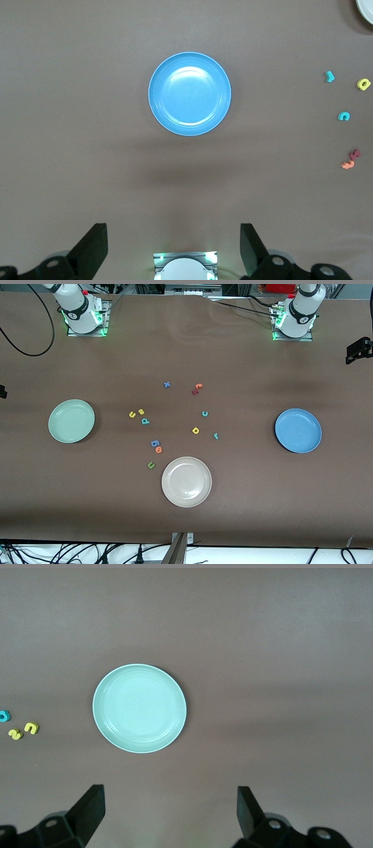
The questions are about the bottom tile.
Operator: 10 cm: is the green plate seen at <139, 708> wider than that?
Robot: Yes
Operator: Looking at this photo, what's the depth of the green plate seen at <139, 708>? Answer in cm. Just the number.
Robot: 50.2
